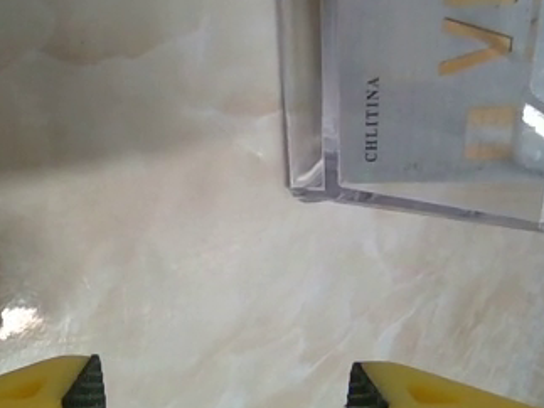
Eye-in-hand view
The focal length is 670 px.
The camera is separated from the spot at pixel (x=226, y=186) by 12.5 cm.
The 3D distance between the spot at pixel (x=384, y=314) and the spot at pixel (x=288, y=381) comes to 4.4 cm.
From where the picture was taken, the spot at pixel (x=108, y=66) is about 9.5 cm away.
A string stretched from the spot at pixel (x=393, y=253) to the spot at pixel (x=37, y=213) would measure 11.9 cm.
